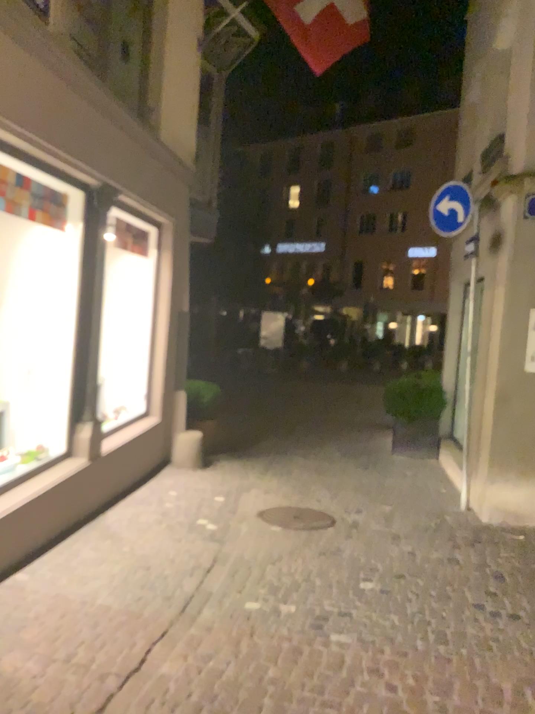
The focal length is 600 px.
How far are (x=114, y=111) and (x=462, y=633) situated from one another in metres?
4.57

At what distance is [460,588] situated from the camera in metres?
4.02

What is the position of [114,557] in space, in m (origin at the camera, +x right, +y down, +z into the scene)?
(-1.07, 1.47, 4.25)

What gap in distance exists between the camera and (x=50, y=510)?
14.4 ft

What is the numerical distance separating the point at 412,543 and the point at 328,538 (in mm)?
662

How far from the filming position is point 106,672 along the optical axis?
2836 millimetres

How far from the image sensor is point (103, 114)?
4.72 metres

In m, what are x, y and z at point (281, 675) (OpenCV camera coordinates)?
(0.07, 1.57, 2.90)

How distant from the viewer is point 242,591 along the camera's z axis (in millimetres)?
3832

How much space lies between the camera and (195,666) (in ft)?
9.65

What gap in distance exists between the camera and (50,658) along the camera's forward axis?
289cm

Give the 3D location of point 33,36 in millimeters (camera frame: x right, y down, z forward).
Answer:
(-1337, -1794, 3461)

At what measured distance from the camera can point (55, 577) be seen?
150 inches

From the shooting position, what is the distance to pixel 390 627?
3.44 m
